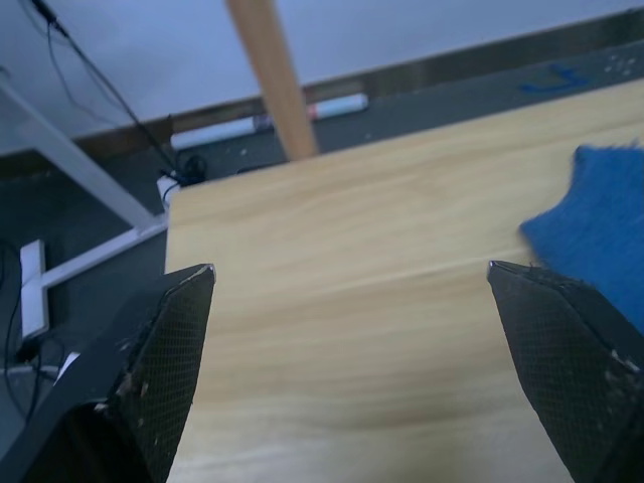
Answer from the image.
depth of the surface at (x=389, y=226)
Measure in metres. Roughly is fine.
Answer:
0.24 metres from the camera.
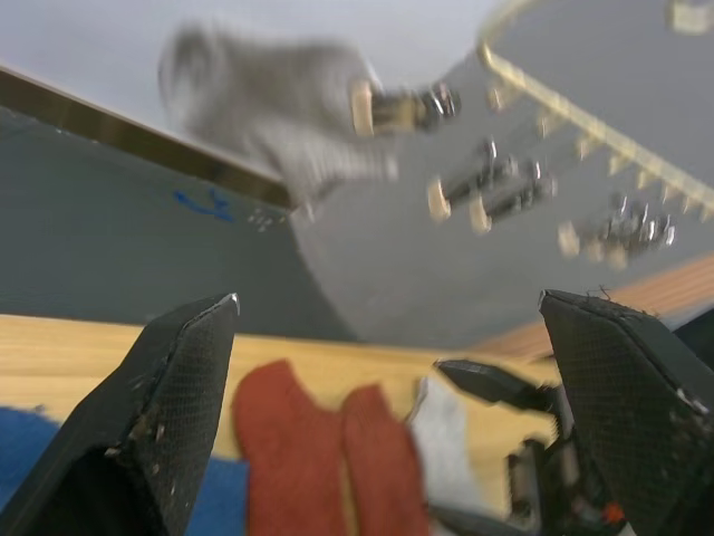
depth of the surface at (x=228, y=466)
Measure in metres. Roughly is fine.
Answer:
0.26 metres from the camera.
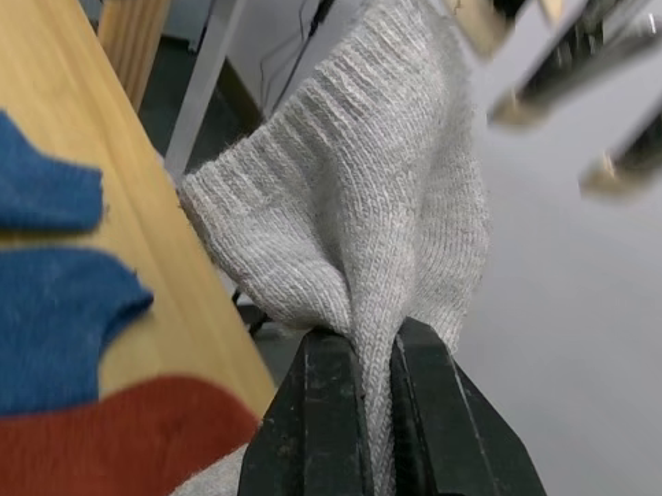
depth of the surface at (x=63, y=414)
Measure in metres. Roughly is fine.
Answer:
0.21 metres from the camera.
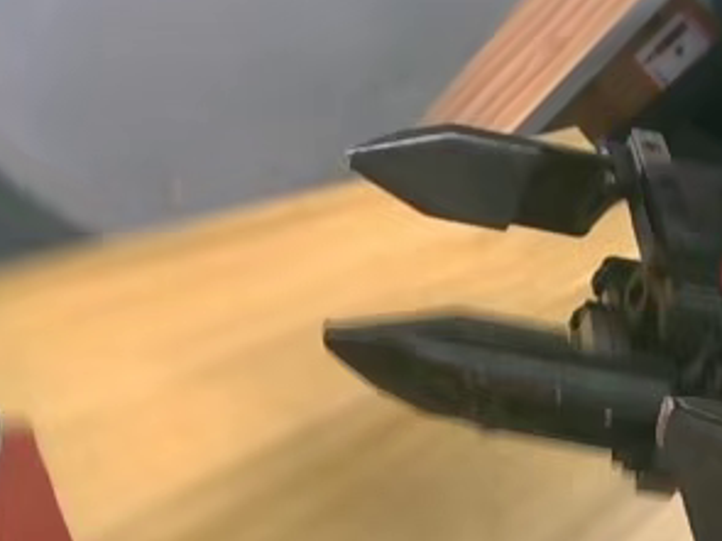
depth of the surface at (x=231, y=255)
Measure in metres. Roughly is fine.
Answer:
0.39 metres from the camera.
